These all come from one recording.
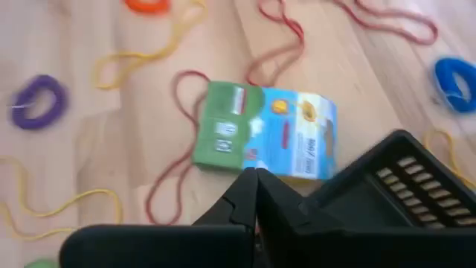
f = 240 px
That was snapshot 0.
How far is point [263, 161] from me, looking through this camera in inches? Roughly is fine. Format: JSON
{"answer_in": 7}
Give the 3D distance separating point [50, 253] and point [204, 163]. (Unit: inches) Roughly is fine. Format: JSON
{"answer_in": 6}
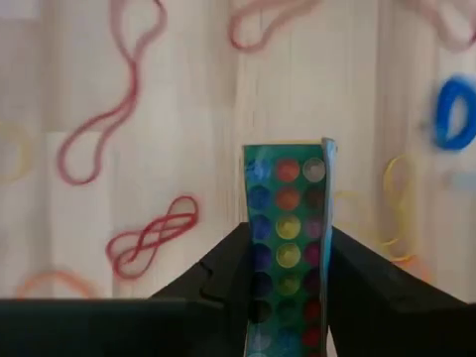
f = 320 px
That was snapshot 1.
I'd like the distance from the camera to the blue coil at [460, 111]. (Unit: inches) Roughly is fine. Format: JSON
{"answer_in": 10}
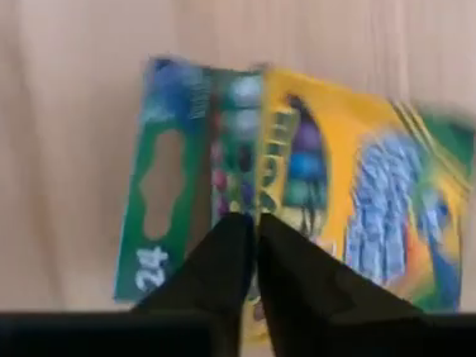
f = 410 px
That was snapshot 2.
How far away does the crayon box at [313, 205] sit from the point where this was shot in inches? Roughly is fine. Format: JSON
{"answer_in": 4}
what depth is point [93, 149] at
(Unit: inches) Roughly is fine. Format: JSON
{"answer_in": 5}
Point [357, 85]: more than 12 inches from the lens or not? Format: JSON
{"answer": false}
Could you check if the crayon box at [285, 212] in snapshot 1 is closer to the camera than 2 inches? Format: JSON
{"answer": false}
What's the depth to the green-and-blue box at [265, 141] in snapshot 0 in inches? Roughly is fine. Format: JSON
{"answer_in": 7}
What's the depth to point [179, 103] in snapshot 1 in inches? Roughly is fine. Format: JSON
{"answer_in": 10}
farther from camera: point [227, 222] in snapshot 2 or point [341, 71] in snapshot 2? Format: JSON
{"answer": "point [341, 71] in snapshot 2"}
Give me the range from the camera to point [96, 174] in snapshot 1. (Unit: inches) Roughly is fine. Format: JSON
{"answer_in": 10}
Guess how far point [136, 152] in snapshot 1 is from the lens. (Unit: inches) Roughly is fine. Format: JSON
{"answer_in": 10}
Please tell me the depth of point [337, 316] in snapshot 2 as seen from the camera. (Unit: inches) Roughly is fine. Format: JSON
{"answer_in": 2}
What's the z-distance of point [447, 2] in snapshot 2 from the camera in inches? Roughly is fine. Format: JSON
{"answer_in": 6}
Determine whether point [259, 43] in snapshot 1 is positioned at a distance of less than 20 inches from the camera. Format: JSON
{"answer": true}
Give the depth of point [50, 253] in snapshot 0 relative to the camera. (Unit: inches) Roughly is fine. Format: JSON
{"answer_in": 7}
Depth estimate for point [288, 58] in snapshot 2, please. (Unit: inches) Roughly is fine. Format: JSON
{"answer_in": 5}
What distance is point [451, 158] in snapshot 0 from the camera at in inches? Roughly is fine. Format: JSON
{"answer_in": 8}
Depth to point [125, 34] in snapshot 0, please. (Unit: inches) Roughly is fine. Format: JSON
{"answer_in": 10}
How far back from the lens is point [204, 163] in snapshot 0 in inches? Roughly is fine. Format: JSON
{"answer_in": 7}
